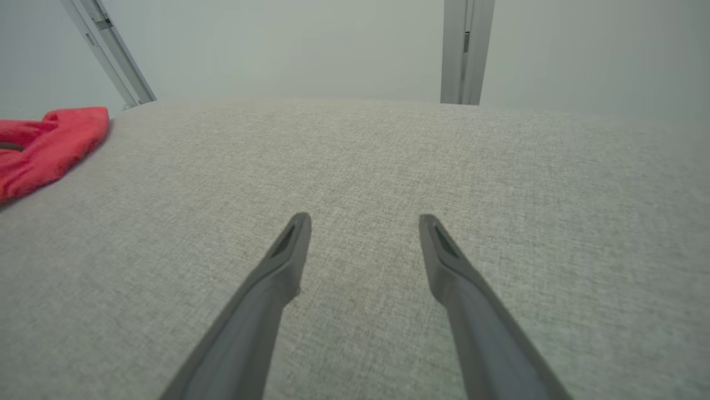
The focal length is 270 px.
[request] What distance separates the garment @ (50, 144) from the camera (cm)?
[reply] 27.1 centimeters.
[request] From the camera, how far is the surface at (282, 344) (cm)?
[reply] 10.5 centimeters.
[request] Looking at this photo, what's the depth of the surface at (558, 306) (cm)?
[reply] 10.0 centimeters.
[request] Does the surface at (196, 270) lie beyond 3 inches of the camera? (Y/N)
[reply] Y.
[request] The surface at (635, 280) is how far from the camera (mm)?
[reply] 103 millimeters.
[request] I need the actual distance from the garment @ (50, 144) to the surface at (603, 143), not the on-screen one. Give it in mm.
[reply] 490 millimeters.
